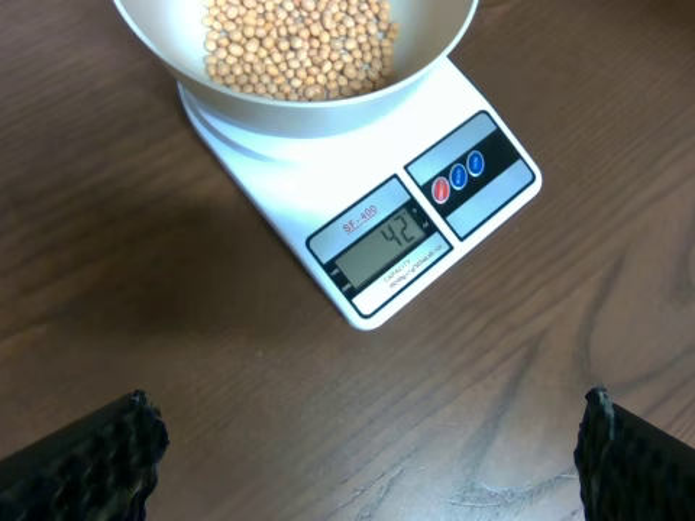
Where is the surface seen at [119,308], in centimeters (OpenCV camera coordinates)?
(-12.8, 2.7, 27.1)

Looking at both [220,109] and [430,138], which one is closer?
[220,109]

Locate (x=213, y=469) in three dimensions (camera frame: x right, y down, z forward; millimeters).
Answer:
(-71, 112, 255)

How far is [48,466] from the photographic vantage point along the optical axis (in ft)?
0.235

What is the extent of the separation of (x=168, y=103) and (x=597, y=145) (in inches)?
11.29

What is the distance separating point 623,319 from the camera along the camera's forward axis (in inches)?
11.29

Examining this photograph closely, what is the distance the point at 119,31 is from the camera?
0.313 m

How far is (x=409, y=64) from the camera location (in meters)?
0.246

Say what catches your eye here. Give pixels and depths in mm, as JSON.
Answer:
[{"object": "scale", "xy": [400, 238], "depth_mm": 270}]

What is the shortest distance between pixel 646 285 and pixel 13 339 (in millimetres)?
378

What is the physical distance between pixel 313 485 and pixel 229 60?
0.777 ft

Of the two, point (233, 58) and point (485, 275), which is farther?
point (485, 275)

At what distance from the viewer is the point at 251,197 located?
26.8 centimetres

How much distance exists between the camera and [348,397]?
0.876ft

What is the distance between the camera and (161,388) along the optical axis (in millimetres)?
263

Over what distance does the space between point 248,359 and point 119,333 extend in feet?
0.239

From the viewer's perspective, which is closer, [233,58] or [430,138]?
[233,58]

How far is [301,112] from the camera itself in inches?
7.82
